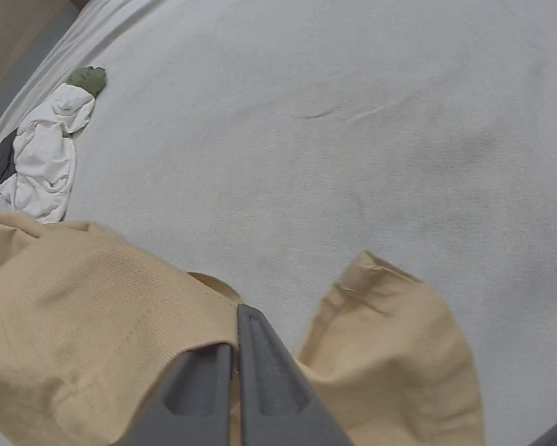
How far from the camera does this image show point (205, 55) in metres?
0.27

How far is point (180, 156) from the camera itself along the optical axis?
0.758 ft

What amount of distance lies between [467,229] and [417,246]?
0.03 meters

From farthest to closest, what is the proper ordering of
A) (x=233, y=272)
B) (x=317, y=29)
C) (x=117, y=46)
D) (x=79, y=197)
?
1. (x=117, y=46)
2. (x=79, y=197)
3. (x=317, y=29)
4. (x=233, y=272)

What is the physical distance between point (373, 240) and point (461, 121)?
3.67 inches

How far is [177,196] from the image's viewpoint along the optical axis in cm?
21.7

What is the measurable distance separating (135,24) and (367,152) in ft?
1.75

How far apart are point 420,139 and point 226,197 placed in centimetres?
13.7

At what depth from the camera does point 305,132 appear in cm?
19.1

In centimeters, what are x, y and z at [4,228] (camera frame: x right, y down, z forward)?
(-25.3, 1.9, 18.5)

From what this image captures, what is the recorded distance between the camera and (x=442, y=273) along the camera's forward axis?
135mm

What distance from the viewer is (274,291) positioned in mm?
167

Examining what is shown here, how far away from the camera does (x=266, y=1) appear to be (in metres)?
0.27

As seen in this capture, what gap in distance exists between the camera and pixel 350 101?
0.18m

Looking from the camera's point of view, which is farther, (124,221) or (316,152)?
(124,221)

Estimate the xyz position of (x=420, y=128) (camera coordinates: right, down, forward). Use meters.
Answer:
(0.092, -0.055, 0.161)

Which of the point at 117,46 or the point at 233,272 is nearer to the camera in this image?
the point at 233,272

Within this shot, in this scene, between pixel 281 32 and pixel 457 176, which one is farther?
pixel 281 32

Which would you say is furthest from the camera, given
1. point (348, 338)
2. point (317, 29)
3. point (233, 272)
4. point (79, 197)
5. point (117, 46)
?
point (117, 46)

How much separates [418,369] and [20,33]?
129.7cm

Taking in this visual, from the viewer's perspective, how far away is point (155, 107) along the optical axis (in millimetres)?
273

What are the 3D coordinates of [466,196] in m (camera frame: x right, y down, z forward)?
(0.104, -0.010, 0.140)

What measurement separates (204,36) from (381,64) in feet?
0.76
